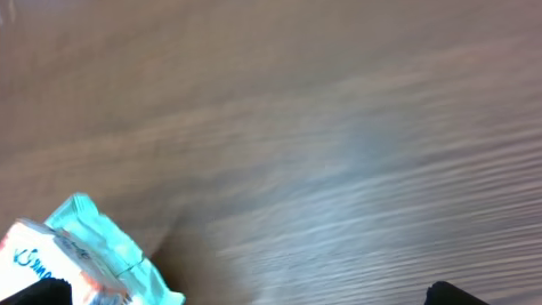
Question: What's the approach distance from the fingertips to the teal packet at column 94, row 234?
Answer: around 75 millimeters

Question: By how much, and which way, is the teal packet at column 94, row 234 off to the side of the gripper?
Answer: left 75 millimeters

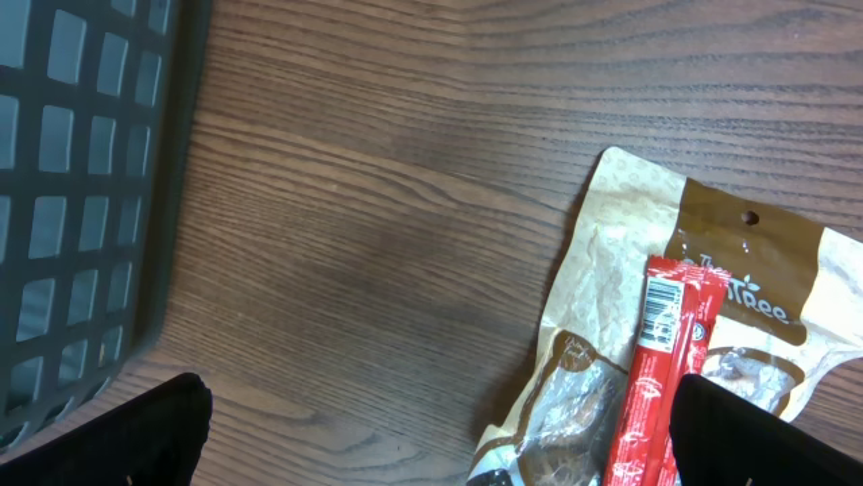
Question: What's the approach distance from the fingertips to the packet at column 789, row 326?
Answer: around 97 millimeters

Question: By how much, and which way, is the packet at column 789, row 326 off to the side of the gripper?
Answer: right 169 millimeters

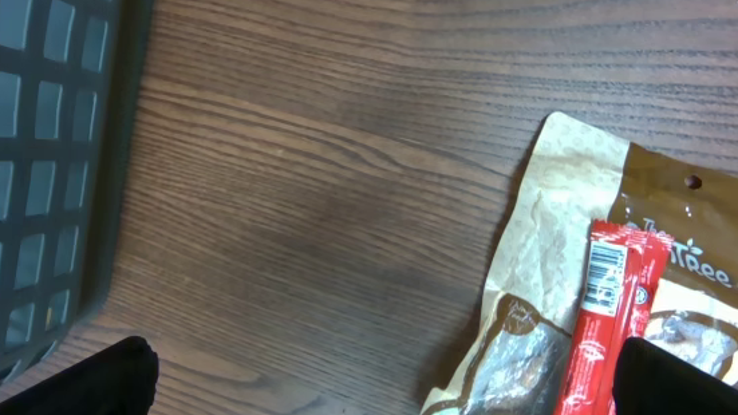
Question: What's the approach distance from the fingertips to the packet at column 729, row 293?
Answer: around 96 millimeters

Question: By how much, and which way, is the packet at column 729, row 293 off to the side of the gripper?
Answer: right 167 millimeters

